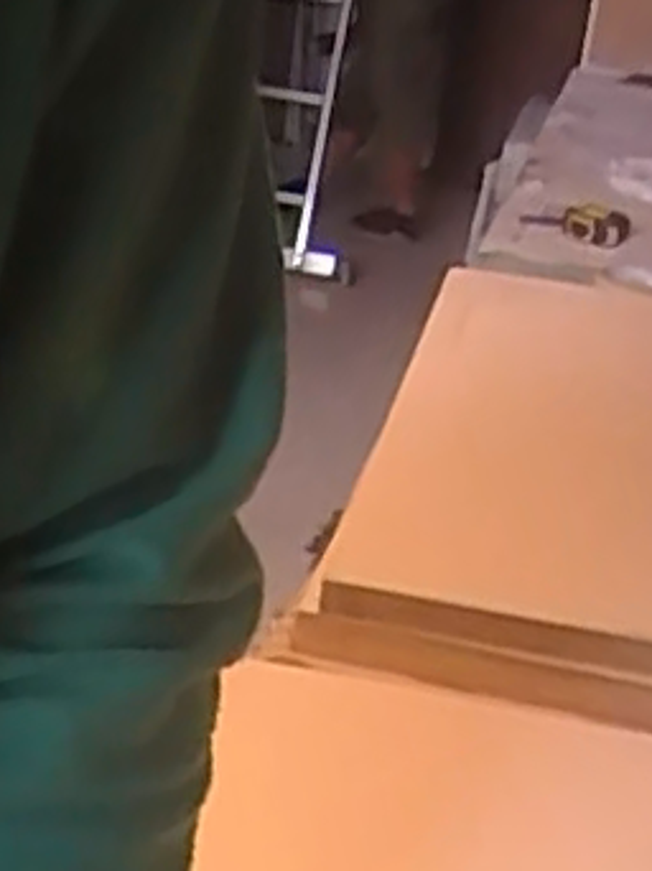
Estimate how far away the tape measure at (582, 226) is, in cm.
167.7
